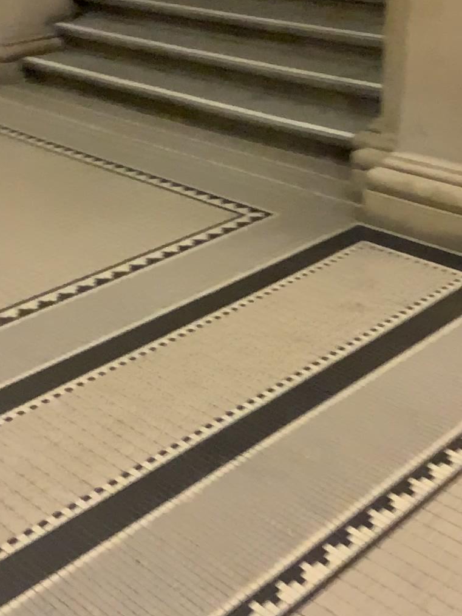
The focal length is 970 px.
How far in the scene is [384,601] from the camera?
6.59ft

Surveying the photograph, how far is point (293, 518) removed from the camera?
7.31 feet

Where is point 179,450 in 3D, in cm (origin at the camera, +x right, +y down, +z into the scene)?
(-13, 36, 249)

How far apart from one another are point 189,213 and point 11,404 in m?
1.50

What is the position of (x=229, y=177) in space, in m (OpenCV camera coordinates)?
(-0.01, -0.60, 4.38)

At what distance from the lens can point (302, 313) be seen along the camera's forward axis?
3.14 metres

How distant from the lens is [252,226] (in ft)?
12.6

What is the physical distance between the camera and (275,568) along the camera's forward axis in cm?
209

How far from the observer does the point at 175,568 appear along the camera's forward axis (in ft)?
6.85

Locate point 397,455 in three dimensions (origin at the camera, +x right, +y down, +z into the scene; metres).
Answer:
(0.41, 0.36, 2.43)

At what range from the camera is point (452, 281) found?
3.33 meters

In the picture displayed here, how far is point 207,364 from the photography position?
2.88 m

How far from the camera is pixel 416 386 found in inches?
107
